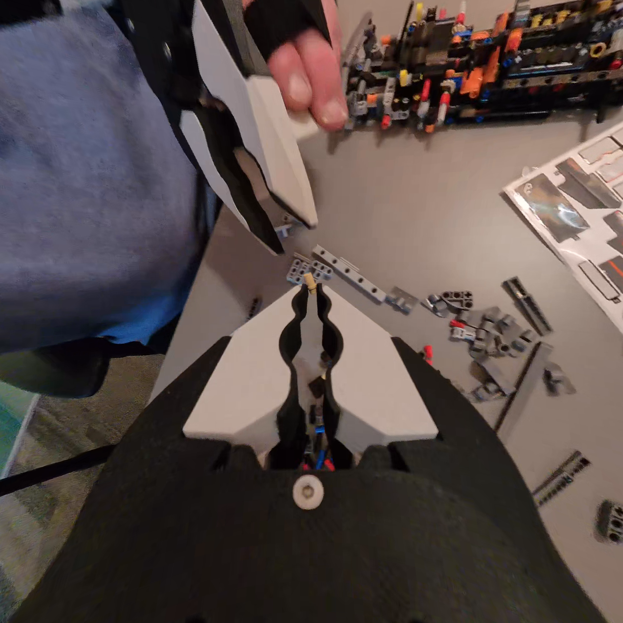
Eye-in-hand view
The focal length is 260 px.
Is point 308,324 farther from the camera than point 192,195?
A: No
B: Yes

A: No

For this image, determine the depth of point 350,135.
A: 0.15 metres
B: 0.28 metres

B: 0.28 metres

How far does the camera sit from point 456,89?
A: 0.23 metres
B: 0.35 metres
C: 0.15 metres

A: 0.23 metres

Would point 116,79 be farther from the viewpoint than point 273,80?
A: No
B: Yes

B: Yes

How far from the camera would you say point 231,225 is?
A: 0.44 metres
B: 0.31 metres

B: 0.31 metres

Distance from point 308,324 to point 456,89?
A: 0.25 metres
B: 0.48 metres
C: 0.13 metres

A: 0.25 metres

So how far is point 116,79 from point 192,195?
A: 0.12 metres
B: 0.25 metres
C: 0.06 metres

A: 0.12 metres

